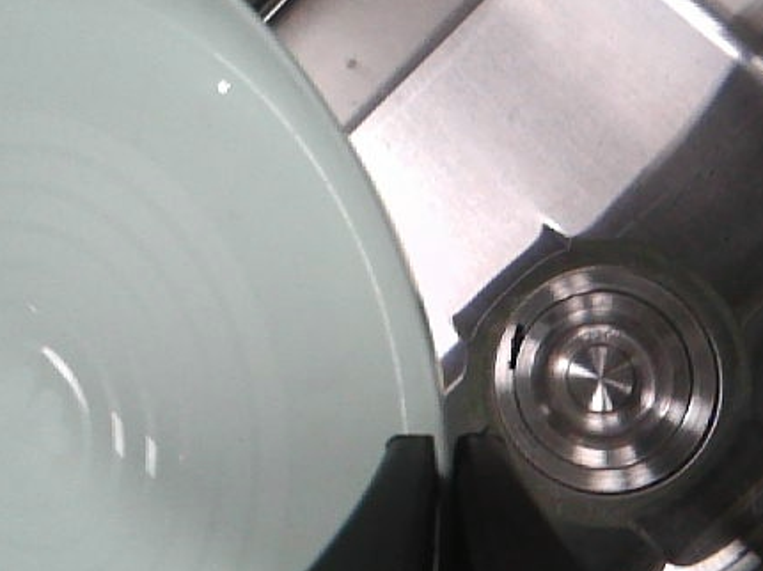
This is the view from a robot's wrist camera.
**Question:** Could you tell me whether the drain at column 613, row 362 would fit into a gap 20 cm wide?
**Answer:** yes

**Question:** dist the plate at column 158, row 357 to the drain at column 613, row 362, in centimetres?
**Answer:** They're about 30.1 cm apart.

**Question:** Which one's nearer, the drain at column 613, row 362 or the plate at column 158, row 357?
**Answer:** Should be the plate.

